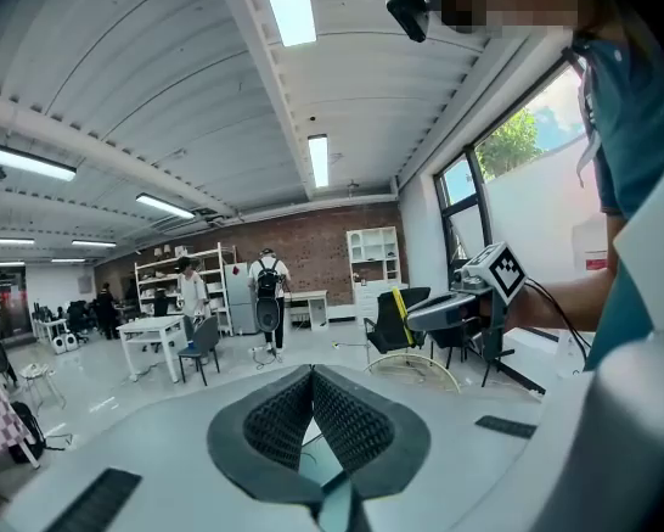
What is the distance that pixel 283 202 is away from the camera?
443.4 centimetres

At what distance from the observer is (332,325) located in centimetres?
416.9

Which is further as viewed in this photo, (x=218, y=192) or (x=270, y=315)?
(x=218, y=192)

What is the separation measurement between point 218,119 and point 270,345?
133.48 inches

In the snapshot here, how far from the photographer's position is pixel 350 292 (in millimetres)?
4400

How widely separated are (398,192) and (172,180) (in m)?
4.511

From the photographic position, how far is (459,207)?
2767 mm

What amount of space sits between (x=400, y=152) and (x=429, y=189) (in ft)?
2.865

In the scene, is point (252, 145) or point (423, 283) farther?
point (423, 283)

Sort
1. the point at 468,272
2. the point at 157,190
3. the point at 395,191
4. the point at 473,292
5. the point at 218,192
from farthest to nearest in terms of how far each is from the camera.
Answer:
1. the point at 395,191
2. the point at 218,192
3. the point at 157,190
4. the point at 468,272
5. the point at 473,292

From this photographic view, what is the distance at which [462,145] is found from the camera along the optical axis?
7.085 ft

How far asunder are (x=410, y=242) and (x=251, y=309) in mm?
3880

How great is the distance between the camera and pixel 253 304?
146.01 inches

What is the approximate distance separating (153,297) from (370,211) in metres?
6.229

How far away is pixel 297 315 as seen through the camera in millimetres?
4333

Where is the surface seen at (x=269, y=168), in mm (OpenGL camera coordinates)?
(-1056, 1714, -2873)

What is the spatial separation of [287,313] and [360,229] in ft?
8.633

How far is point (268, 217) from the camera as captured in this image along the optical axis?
13.521 ft

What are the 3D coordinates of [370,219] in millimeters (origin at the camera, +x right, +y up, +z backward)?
(926, 1109, -4344)

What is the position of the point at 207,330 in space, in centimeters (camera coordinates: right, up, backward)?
(-149.8, -78.5, -184.2)

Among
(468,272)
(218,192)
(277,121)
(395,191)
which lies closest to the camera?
(468,272)

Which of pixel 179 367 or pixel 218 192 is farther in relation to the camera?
pixel 218 192

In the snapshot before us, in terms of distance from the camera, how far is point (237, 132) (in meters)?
1.838
